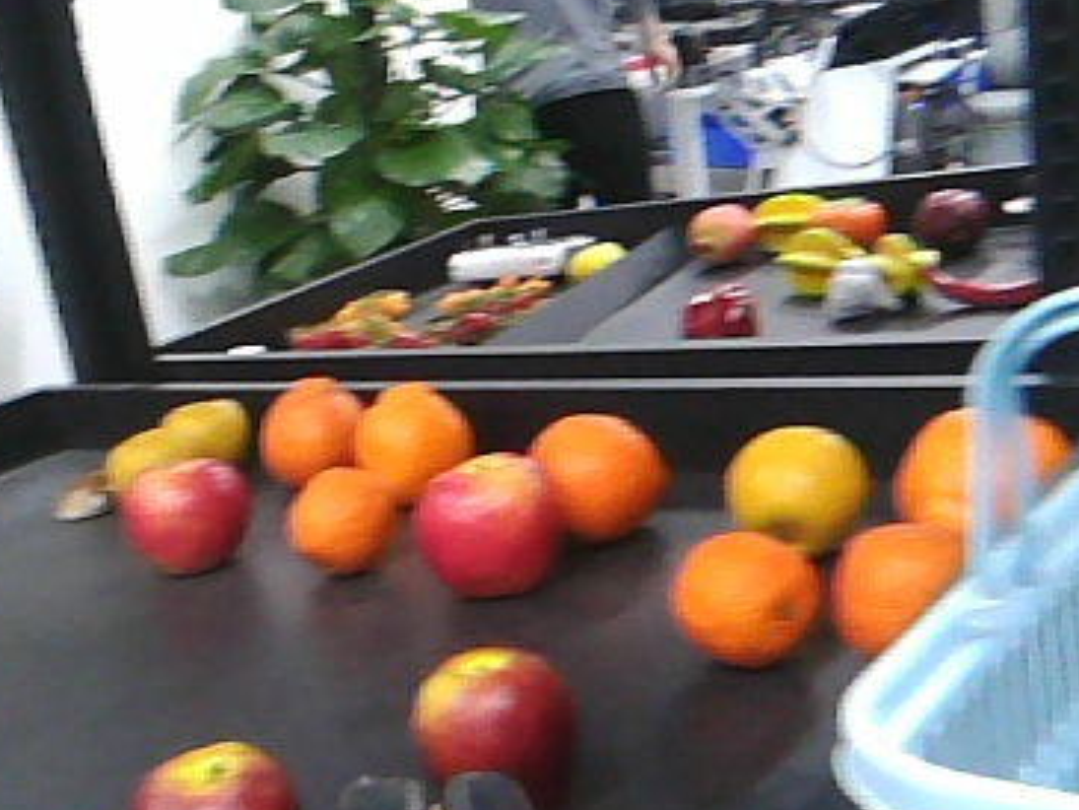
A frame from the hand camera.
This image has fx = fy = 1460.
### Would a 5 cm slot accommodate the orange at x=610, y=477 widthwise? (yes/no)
no

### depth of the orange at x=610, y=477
98.7 cm

